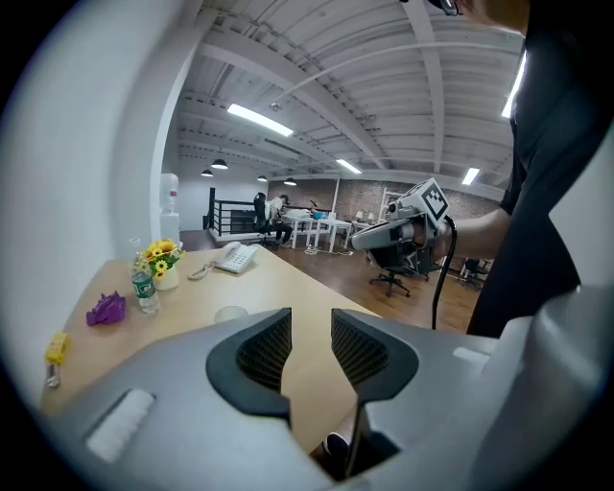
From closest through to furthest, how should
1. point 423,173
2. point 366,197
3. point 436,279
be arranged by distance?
point 436,279
point 423,173
point 366,197

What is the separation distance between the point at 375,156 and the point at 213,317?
435.4 centimetres

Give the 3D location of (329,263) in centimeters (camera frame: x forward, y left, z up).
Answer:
(301.9, -45.8, -43.6)

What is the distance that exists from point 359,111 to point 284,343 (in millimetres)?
3371

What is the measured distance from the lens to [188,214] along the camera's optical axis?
4.611 meters

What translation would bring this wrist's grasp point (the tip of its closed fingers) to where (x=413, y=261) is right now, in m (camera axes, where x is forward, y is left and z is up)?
(0.109, -0.175, 0.021)

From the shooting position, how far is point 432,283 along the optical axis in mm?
2534

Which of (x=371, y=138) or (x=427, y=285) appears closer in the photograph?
(x=427, y=285)

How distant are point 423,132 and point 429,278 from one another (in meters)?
3.195

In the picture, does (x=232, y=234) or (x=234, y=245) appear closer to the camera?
(x=234, y=245)

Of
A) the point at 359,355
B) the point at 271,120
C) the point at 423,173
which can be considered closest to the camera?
the point at 359,355

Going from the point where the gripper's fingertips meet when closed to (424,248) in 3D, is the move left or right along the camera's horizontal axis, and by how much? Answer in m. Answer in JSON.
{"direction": "right", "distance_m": 0.185}

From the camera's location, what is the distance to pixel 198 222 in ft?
16.209

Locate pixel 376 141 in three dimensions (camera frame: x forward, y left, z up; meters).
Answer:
(3.024, -1.736, 2.568)

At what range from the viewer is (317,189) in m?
5.798

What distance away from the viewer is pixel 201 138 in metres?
3.299

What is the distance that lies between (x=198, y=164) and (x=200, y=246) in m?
3.978

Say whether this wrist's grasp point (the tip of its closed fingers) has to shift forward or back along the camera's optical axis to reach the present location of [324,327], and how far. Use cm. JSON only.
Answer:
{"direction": "forward", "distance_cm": 30.4}

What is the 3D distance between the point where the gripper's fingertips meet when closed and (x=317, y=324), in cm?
37.7

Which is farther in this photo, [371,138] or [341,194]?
[341,194]

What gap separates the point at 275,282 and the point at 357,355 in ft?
1.974

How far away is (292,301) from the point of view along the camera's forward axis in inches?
20.42

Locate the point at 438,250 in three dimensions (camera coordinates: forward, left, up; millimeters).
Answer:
(201, -227, -14)

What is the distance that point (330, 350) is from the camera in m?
0.333

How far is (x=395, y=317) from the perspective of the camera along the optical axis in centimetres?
152.6

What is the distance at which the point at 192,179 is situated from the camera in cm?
444.0

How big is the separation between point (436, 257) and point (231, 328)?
0.301 meters
